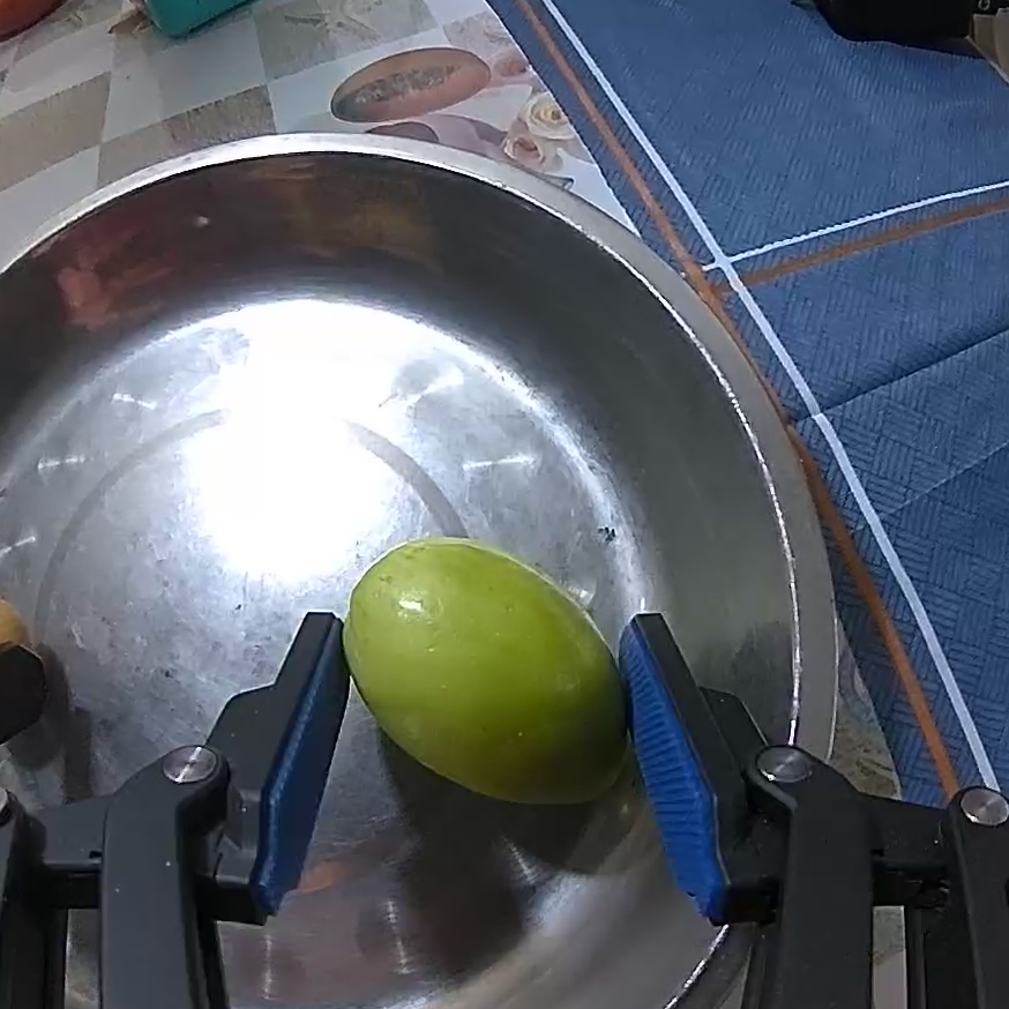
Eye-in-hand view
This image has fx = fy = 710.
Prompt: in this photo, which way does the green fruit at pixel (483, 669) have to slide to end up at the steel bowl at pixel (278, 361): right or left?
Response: Left.

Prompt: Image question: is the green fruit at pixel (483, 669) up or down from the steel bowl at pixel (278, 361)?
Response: Down.

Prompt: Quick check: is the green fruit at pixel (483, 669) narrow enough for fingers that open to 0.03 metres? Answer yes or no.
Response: No.

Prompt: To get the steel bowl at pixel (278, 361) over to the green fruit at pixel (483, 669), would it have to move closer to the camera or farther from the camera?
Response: Closer.

